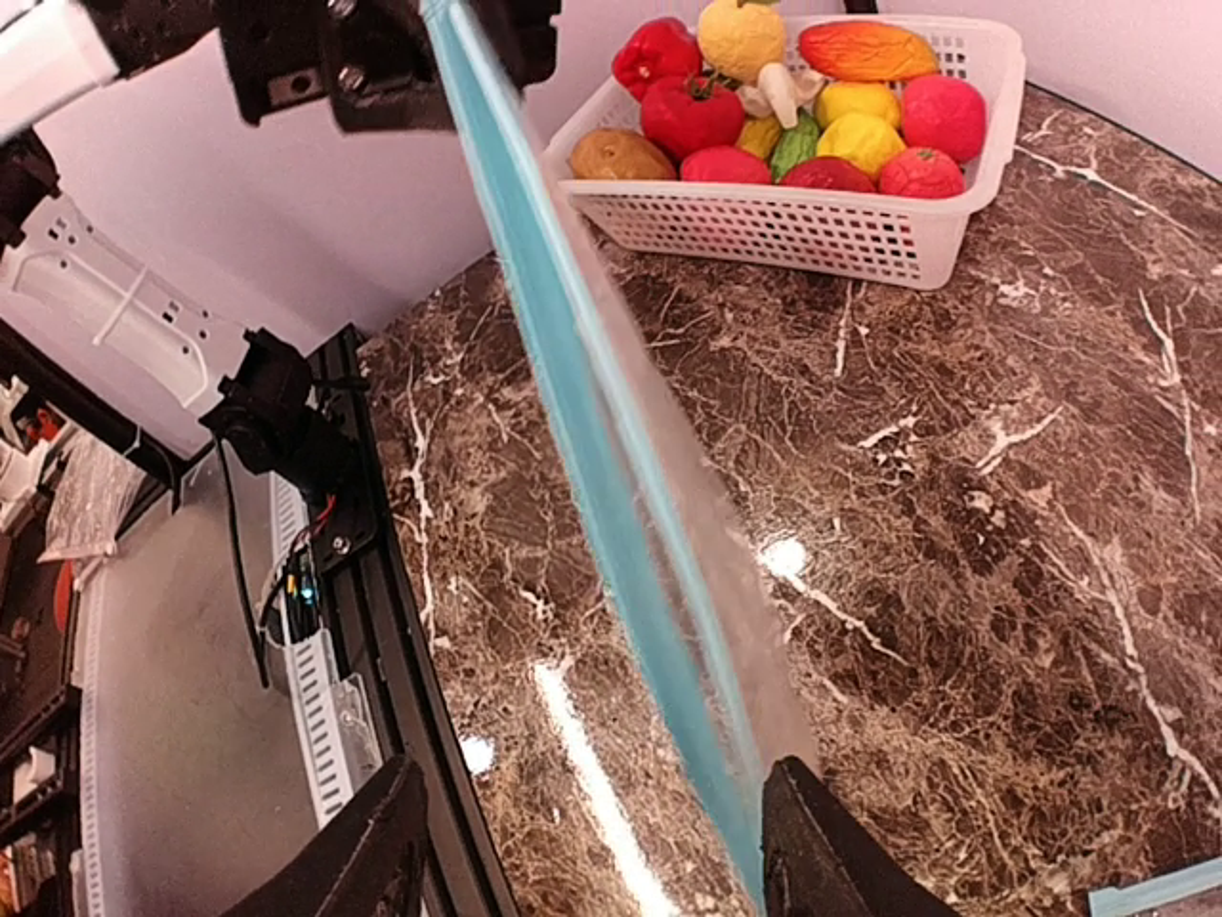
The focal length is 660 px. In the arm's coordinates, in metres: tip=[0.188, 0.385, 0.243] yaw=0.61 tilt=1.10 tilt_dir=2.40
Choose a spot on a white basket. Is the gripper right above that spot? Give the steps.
White basket: at (871, 237)
Where the gripper would land: (789, 824)
Gap right in the image ≈ 0.108 m
Gap up in the image ≈ 0.304 m
Image right, in the arm's axes = (cos(yaw), sin(yaw)) = (cos(0.61), sin(0.61)) = (0.820, 0.573)
Image up, in the arm's axes = (-sin(yaw), cos(yaw)) = (-0.573, 0.820)
Move = gap right × image right + gap up × image up = 0.108 × (0.820, 0.573) + 0.304 × (-0.573, 0.820) = (-0.086, 0.311) m
New position = tip + move = (0.188, 0.385) + (-0.086, 0.311) = (0.102, 0.696) m
Distance to move = √((-0.086)² + 0.311²) = 0.323 m
Lined up (within 0.02 m)? 0.323 ≥ 0.02, so no
